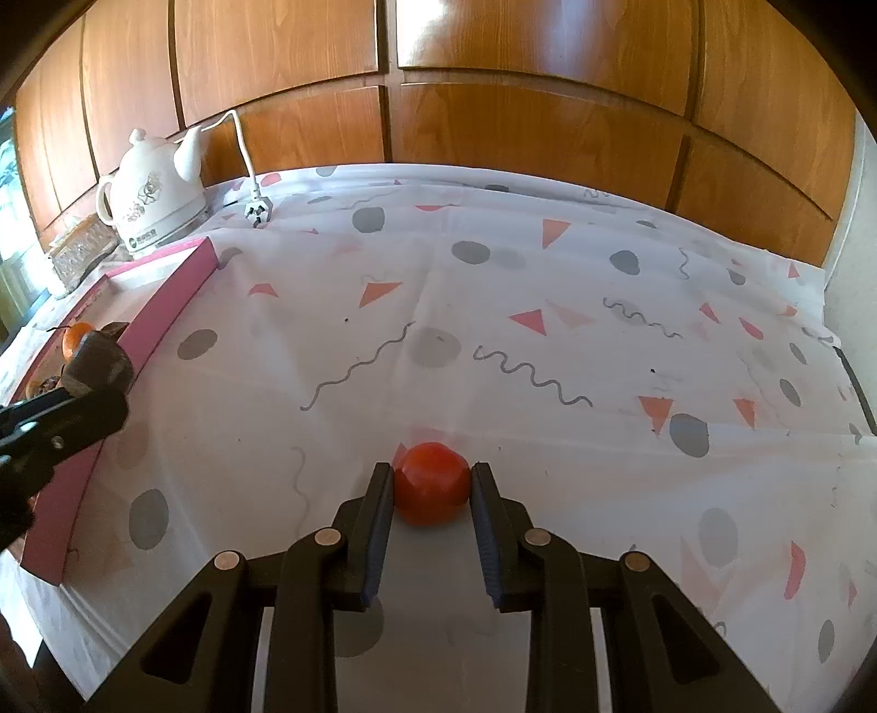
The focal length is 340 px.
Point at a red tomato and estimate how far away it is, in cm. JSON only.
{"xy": [432, 483], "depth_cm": 11.0}
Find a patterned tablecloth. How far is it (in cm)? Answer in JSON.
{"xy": [494, 307], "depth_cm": 21.0}
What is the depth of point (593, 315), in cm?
20.8
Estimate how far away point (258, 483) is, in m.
0.13
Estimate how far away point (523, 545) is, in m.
0.07
